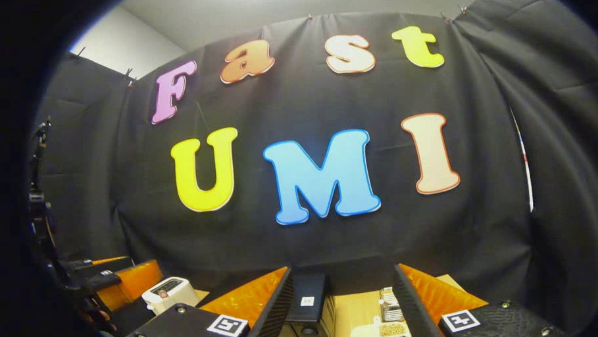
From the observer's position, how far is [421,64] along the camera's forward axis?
673 mm

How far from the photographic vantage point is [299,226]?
0.702 meters

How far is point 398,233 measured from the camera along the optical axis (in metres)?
0.642

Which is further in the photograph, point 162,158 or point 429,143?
point 162,158

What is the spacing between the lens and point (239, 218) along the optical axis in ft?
2.421

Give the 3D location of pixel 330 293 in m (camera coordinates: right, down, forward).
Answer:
(0.079, 0.427, 0.541)

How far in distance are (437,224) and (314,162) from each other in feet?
1.659

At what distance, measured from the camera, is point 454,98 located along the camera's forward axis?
636 mm

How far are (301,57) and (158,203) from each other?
0.934 meters

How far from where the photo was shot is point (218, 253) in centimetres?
74.0

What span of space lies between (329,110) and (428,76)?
443mm

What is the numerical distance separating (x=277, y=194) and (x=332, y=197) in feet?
0.610

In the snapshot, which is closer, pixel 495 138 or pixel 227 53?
pixel 495 138

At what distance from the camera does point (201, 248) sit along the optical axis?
0.755 m

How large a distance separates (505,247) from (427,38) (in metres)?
1.132

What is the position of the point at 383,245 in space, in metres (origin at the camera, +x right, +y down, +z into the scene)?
(0.282, 0.299, 0.647)

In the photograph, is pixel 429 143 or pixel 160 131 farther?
pixel 160 131

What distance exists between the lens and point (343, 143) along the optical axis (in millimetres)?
702

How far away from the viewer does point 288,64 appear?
77.1 cm

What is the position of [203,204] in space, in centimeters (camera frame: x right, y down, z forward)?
(-37.6, 14.8, 76.4)

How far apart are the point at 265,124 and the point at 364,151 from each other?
0.365 metres
